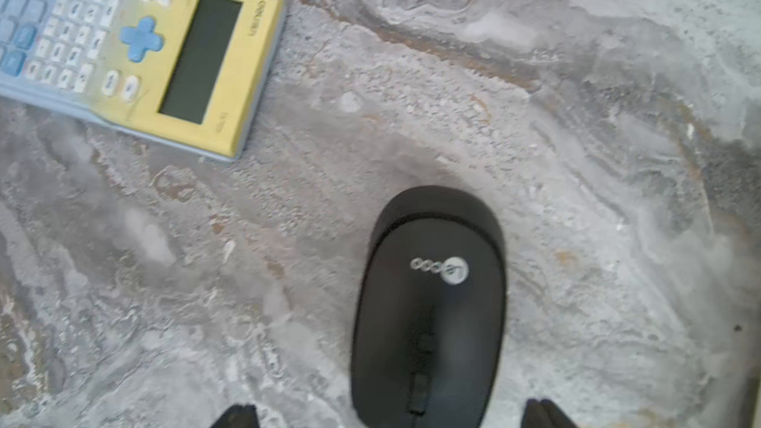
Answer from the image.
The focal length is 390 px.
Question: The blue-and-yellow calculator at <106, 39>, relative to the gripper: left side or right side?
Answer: Left.

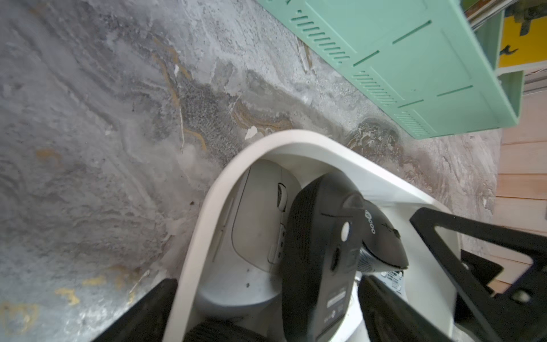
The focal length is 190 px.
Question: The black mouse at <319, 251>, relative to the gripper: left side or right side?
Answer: Right.

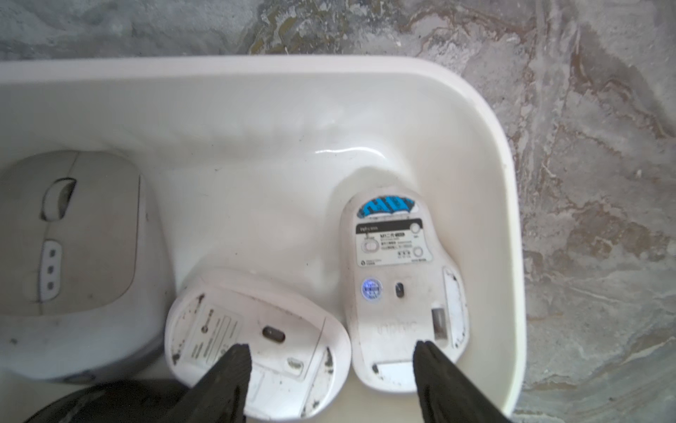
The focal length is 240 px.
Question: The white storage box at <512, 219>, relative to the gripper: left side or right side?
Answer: Right.

